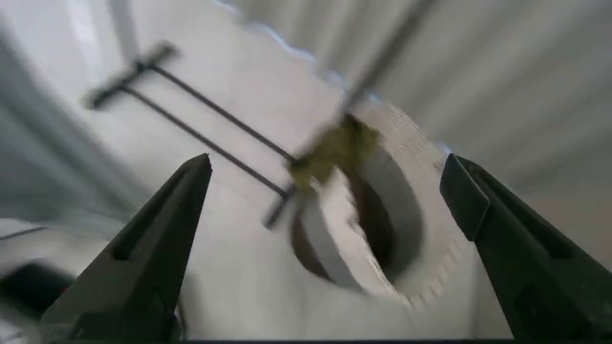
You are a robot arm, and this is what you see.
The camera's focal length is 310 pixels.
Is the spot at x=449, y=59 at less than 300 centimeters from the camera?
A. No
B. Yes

B

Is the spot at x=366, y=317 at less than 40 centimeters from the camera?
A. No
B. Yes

A

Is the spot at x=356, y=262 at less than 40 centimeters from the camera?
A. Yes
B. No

B

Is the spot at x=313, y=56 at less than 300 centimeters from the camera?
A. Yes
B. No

A

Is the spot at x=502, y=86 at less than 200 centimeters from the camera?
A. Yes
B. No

A

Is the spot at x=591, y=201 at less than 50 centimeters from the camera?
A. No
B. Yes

A

